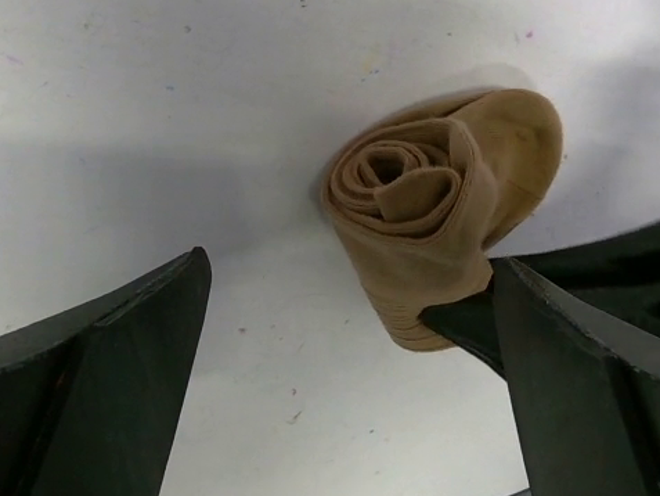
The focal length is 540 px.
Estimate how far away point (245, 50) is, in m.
0.161
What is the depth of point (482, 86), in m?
0.213
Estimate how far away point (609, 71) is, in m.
0.249
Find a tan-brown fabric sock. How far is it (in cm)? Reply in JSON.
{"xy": [436, 182], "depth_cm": 16.3}
